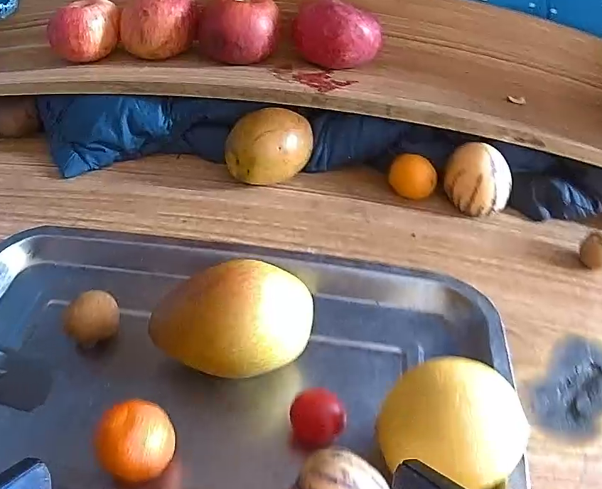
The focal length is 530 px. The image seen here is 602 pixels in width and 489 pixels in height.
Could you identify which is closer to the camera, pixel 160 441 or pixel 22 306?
pixel 160 441

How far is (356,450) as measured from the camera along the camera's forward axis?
0.22 meters

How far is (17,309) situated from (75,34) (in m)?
0.24

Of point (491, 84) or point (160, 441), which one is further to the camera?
point (491, 84)

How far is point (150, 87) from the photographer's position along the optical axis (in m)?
0.38

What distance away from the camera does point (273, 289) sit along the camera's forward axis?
8.77 inches

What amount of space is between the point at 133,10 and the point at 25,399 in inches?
13.46

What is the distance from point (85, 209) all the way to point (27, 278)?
0.264 feet

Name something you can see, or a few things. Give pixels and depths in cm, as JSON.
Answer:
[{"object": "shelf", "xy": [500, 82], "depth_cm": 43.0}, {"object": "tray", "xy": [365, 281], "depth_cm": 29.5}]

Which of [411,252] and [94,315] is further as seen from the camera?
[411,252]

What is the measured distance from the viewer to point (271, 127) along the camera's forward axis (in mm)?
365

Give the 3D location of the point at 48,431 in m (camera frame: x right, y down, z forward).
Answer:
(-0.114, 0.083, 0.211)

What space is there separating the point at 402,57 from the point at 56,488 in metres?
0.41

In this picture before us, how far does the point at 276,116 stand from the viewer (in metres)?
0.37

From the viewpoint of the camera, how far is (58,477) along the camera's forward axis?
19.4 cm

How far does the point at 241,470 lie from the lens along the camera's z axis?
20.8cm

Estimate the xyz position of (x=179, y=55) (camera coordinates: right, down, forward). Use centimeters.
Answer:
(-9.7, -16.3, 42.4)

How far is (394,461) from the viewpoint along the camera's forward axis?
0.19m
